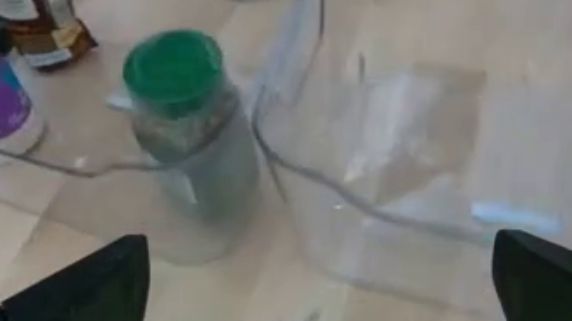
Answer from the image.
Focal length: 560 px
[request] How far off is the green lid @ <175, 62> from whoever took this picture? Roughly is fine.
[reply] 0.24m from the camera.
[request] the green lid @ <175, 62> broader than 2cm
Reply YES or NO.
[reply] YES
